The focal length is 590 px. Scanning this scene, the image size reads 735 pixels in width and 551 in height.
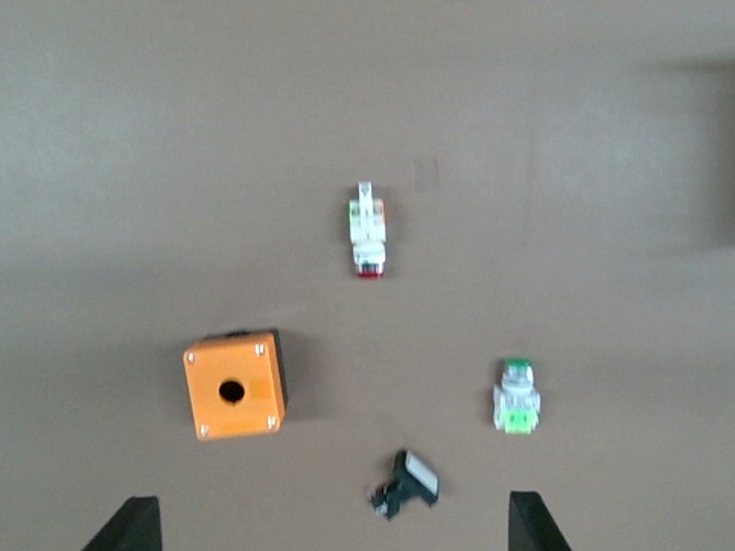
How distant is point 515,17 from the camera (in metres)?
0.520

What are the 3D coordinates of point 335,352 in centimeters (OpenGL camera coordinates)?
(-3.0, -7.2, -55.5)

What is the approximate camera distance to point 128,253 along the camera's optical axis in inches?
21.31

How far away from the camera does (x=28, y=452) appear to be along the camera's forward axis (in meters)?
0.564

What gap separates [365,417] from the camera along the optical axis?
0.563m

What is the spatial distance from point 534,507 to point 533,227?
433 mm

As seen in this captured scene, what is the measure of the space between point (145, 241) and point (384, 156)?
23.1 centimetres

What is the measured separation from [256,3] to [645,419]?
529mm

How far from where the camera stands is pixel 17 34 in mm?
517

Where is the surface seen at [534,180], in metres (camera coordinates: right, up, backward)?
(0.153, 0.087, -0.537)

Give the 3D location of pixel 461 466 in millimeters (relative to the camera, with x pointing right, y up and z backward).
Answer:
(92, -186, -570)

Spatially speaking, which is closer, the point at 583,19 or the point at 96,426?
the point at 583,19

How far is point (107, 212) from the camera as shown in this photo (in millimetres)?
537

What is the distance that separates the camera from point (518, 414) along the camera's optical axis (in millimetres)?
537

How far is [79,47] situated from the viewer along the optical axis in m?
0.519

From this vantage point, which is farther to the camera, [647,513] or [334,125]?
[647,513]

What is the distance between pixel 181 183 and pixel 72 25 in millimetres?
163

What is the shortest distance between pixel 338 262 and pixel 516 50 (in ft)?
0.809

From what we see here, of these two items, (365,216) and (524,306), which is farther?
(524,306)

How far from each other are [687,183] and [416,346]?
292mm

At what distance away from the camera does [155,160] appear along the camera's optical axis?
1.744 feet
